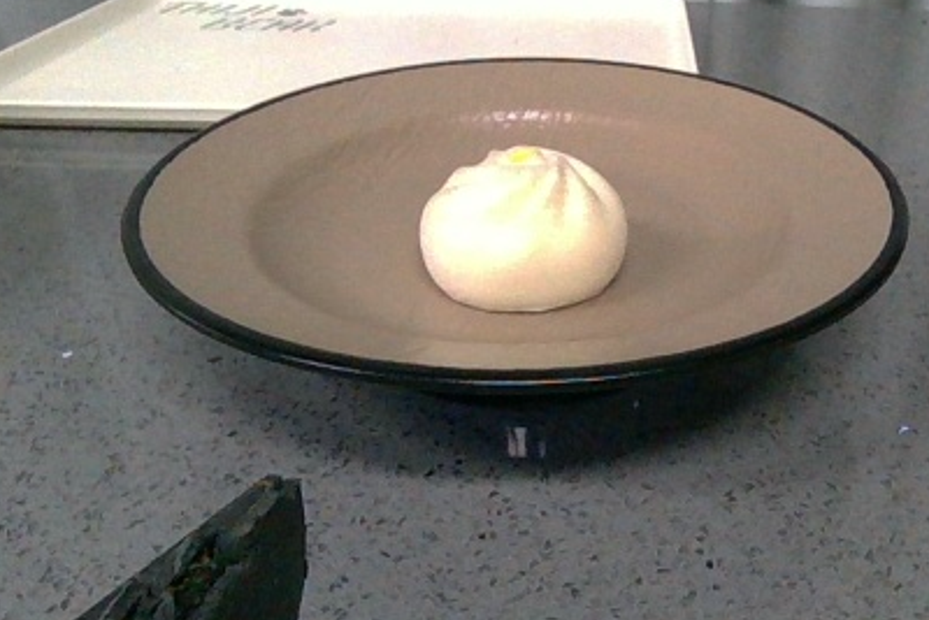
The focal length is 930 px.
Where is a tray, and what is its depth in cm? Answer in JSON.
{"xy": [177, 54], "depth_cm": 54.2}
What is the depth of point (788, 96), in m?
0.50
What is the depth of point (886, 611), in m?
0.20
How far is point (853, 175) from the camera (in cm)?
28.3
